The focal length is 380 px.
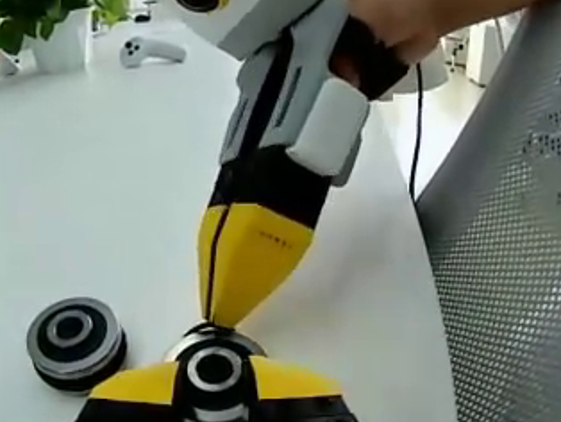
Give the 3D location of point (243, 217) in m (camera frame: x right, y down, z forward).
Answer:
(-0.013, 0.002, 0.129)

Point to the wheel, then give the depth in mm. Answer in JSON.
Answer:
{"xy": [215, 367], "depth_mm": 124}

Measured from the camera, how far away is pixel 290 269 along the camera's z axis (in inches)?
5.29

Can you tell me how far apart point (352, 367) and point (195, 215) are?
0.14m

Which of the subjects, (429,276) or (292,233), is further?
(429,276)

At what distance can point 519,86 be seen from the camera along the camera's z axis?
19.5 cm

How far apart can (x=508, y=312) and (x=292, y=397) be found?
0.426 feet

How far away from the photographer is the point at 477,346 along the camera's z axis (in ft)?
0.53

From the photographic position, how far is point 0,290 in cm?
16.5

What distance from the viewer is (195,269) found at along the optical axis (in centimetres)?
19.5

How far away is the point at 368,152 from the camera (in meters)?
0.33

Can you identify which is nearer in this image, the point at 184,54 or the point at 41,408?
the point at 41,408

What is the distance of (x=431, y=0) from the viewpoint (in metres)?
0.17

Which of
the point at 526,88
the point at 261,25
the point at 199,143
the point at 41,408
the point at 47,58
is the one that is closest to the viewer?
the point at 41,408

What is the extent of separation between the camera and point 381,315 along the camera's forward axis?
173mm

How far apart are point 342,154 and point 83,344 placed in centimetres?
12.2

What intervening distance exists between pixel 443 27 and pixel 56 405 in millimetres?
270

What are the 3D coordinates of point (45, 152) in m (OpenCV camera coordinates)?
(-0.229, -0.056, 0.315)
